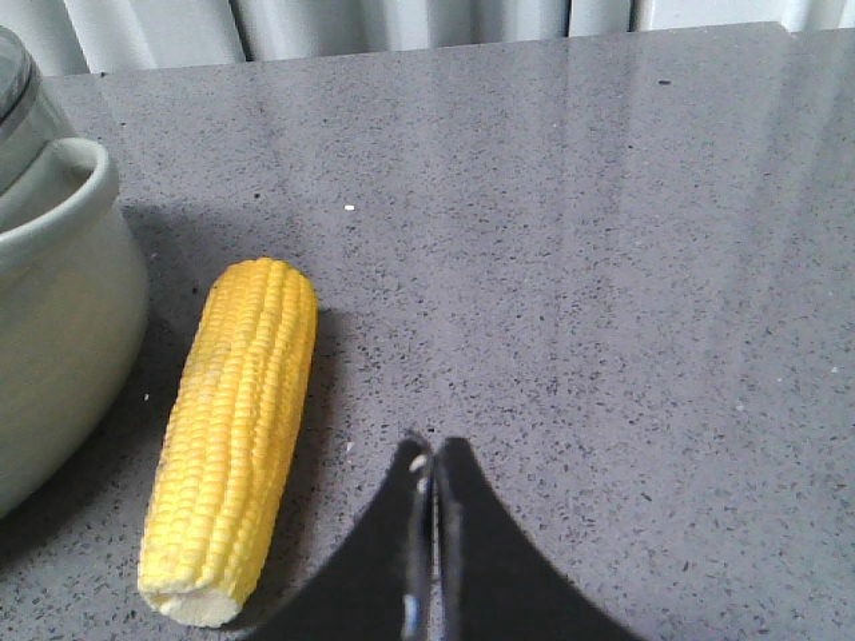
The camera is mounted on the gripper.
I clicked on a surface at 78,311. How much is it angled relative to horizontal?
approx. 89°
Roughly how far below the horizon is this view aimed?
approx. 43°
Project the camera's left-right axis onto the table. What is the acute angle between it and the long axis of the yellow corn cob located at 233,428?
approx. 89°
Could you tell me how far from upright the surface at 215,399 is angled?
approx. 85°
